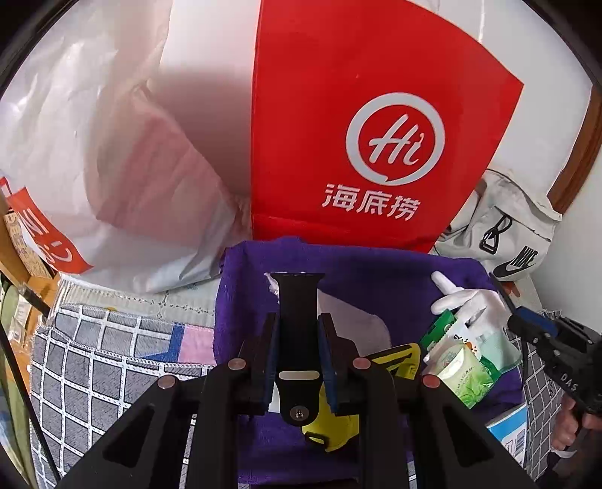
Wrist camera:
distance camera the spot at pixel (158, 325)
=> About 18.9 centimeters.
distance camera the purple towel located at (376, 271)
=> About 25.0 centimeters.
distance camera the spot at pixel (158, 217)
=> About 13.7 centimeters.
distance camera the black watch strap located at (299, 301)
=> About 12.9 centimeters.
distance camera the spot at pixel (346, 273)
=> About 24.4 centimeters.
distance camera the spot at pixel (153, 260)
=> About 16.1 centimeters.
